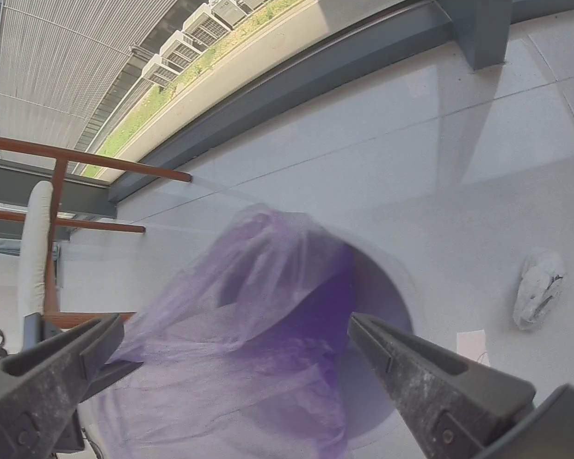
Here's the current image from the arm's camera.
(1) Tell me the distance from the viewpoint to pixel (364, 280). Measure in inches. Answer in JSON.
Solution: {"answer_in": 16.2}
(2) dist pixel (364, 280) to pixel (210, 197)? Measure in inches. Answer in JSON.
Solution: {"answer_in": 17.0}
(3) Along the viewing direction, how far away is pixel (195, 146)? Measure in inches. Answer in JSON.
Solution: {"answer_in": 23.7}
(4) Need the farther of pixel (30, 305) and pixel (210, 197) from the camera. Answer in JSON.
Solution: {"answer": "pixel (210, 197)"}
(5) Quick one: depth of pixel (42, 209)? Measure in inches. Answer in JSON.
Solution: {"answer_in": 11.1}
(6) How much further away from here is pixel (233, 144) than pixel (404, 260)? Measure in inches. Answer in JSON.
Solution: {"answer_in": 7.9}
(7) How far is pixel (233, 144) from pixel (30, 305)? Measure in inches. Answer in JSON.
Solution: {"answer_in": 21.6}
